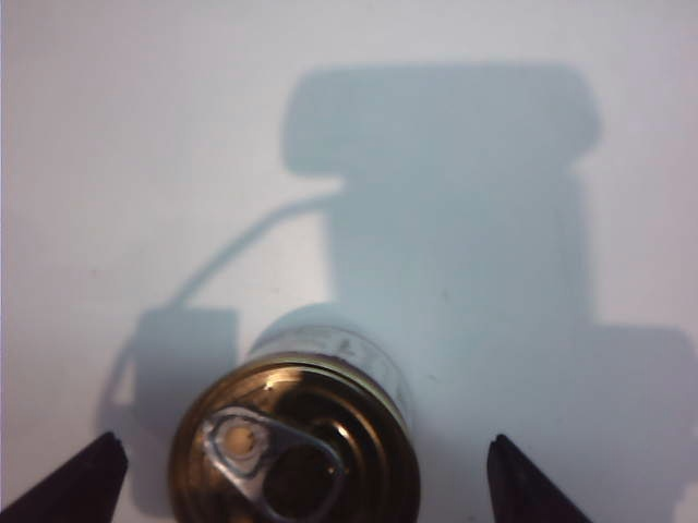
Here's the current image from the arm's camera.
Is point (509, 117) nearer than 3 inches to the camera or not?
no

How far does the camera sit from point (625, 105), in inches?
around 5.0 inches

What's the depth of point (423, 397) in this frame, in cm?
around 13.9 centimeters

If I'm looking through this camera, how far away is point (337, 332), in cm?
around 13.3 centimeters

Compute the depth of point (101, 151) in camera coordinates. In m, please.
around 0.143 meters

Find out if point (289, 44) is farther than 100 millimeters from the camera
yes

